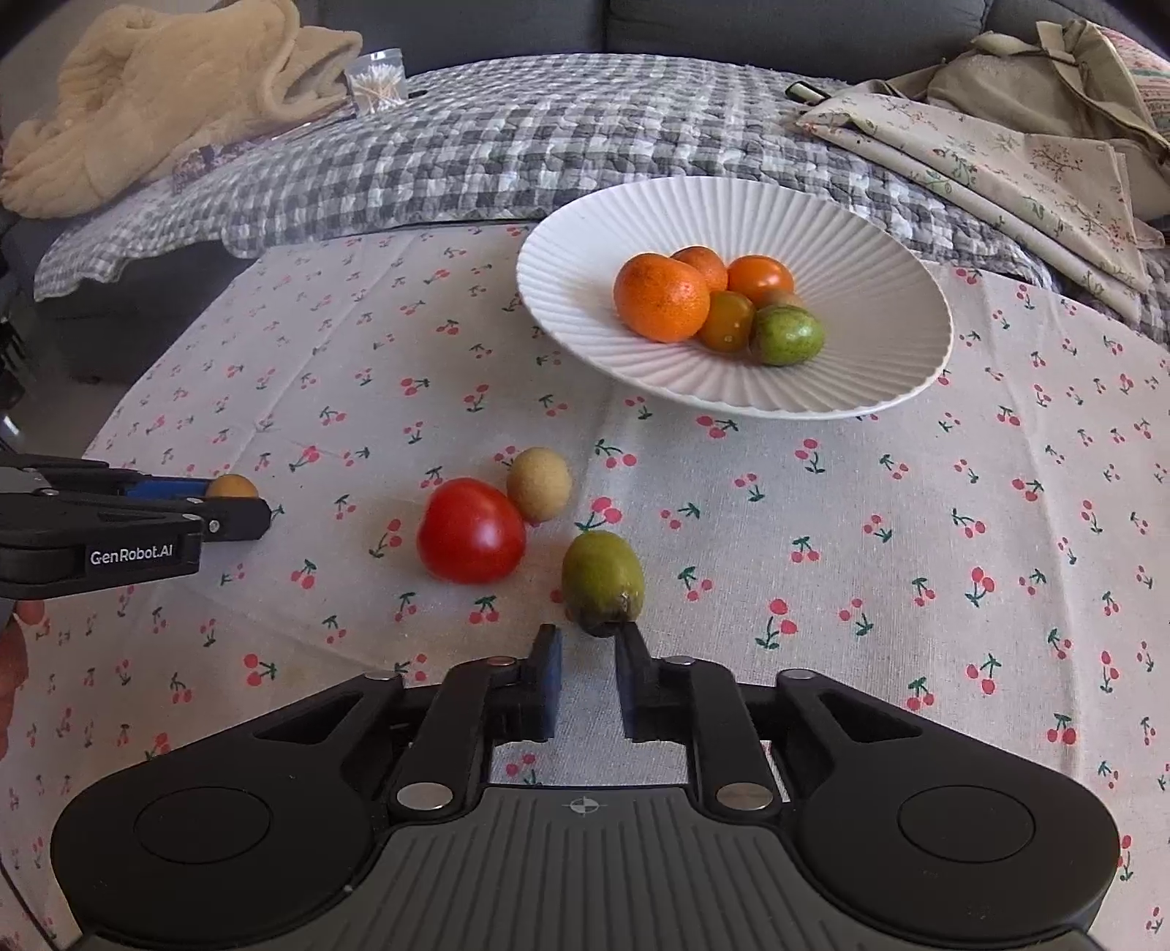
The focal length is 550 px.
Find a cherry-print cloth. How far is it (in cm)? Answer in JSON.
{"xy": [964, 553], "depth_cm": 18.0}
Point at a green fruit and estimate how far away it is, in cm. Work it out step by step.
Pixel: (603, 582)
Edge pixels: (563, 600), (639, 562)
Span in pixels = √((639 − 563)² + (600 − 562)²) = 85 px
Real span ≈ 2.7 cm
Distance from the camera = focal length × real span ÷ span in pixels = 550 × 2.7 ÷ 85 = 17.5 cm
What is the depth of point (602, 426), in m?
0.235
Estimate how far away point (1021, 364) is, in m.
0.237
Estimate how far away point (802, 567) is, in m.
0.188
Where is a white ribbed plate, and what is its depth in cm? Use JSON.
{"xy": [883, 312], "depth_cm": 23.3}
